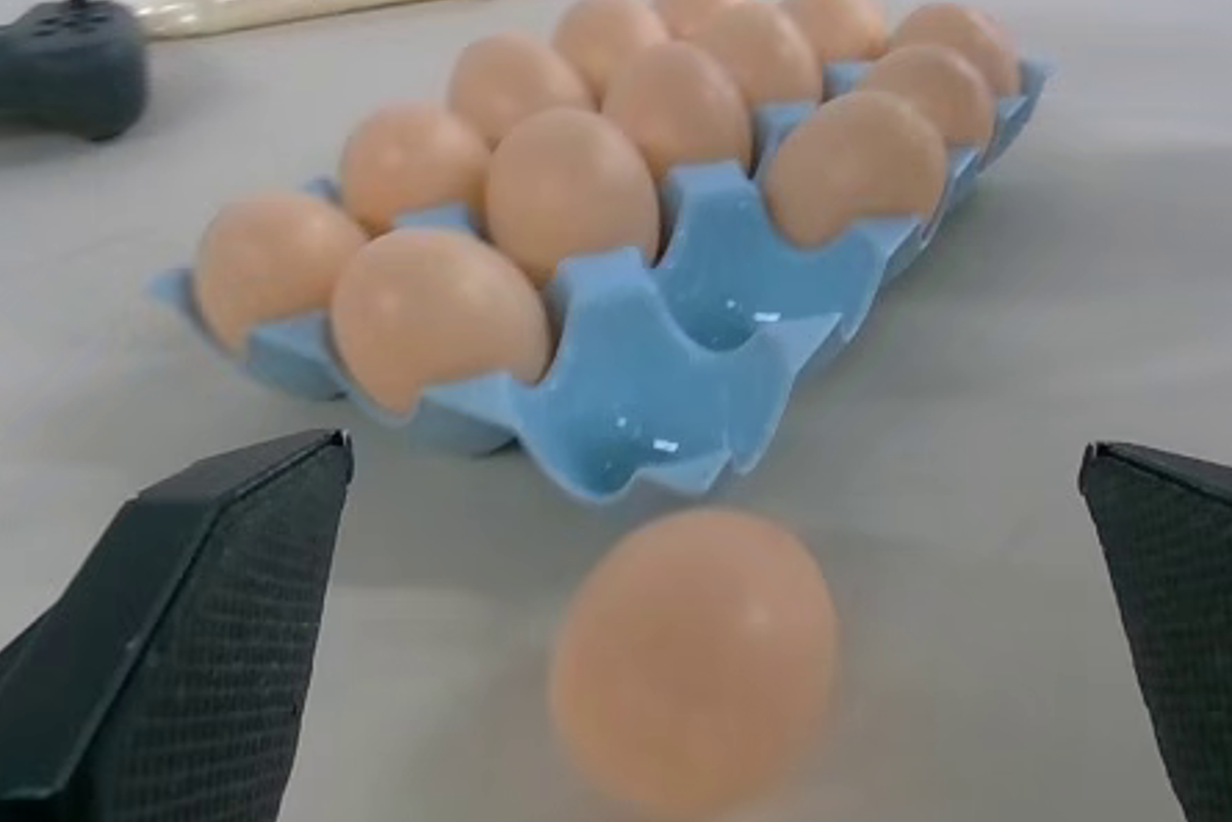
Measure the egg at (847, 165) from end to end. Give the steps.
Real size ≈ 4.3 cm
Endpoints: (761, 189), (943, 139)
Apparent size = √((943 - 761)² + (189 - 139)²) = 189 px
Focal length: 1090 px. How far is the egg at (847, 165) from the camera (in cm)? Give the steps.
Depth = focal length × real size / apparent size = 1090 × 4.3 / 189 = 24.8 cm
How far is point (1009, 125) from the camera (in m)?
0.30
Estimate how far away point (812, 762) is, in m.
0.16
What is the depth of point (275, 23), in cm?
52.2
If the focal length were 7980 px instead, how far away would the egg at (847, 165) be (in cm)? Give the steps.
Depth = focal length × real size / apparent size = 7980 × 4.3 / 189 = 181.6 cm
